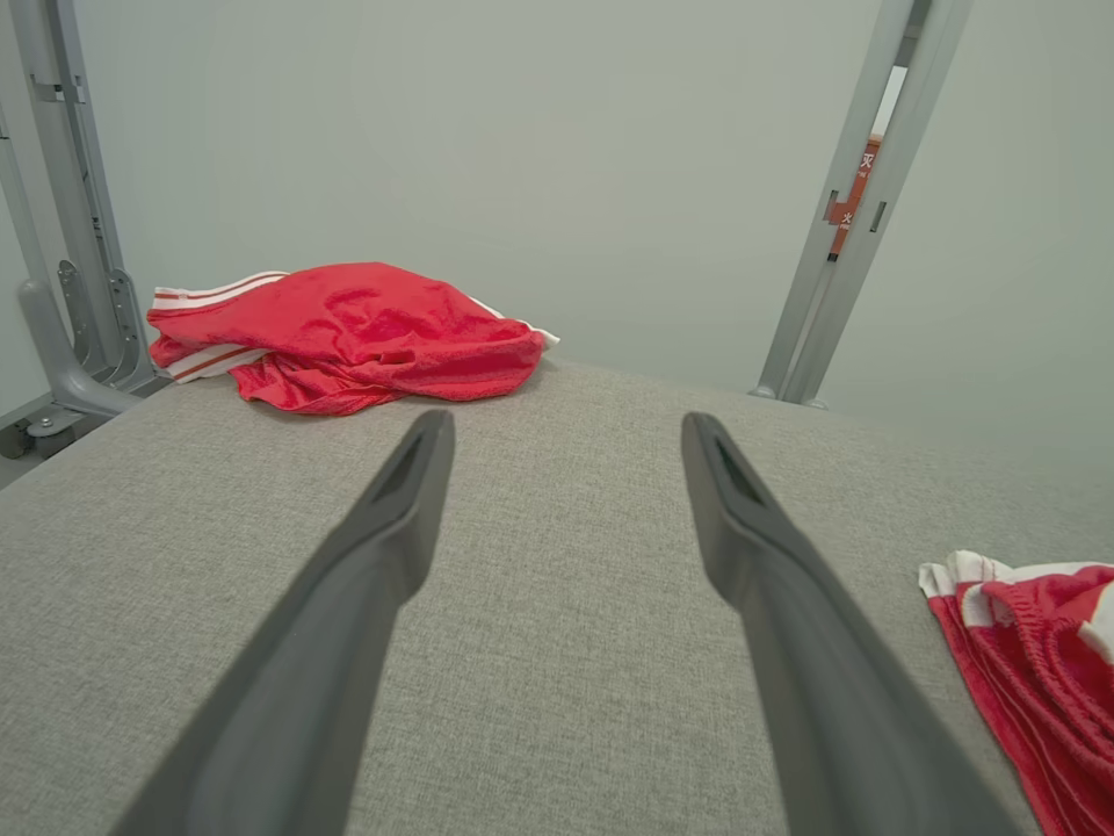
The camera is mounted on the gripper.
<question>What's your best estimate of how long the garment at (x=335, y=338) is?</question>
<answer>0.261 m</answer>
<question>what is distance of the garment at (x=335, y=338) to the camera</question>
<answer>0.395 m</answer>
